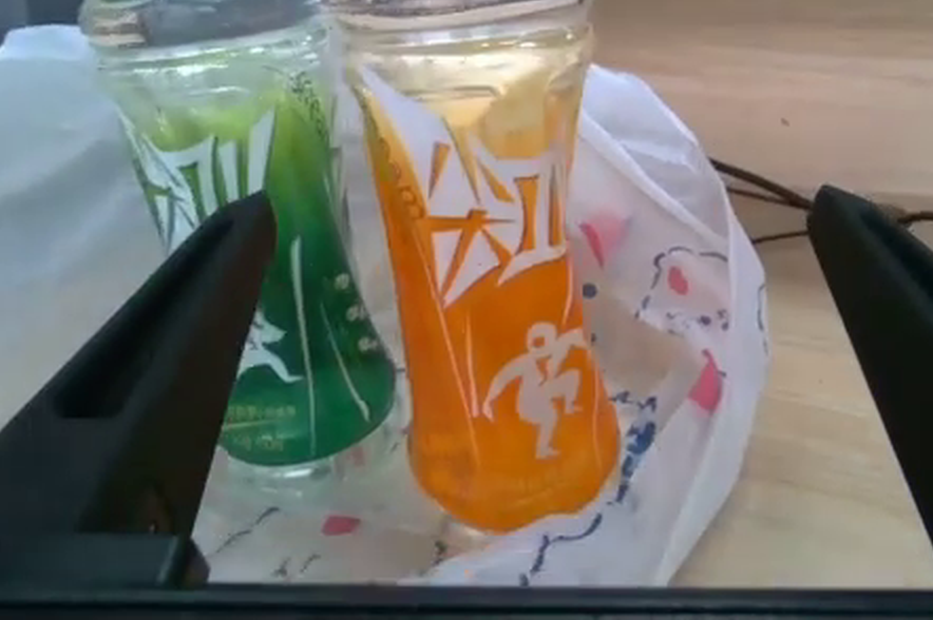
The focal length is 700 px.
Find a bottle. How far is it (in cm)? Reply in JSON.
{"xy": [205, 26], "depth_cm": 18.3}
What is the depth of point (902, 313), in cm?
9.4
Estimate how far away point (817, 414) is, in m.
0.26
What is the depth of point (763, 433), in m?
0.25
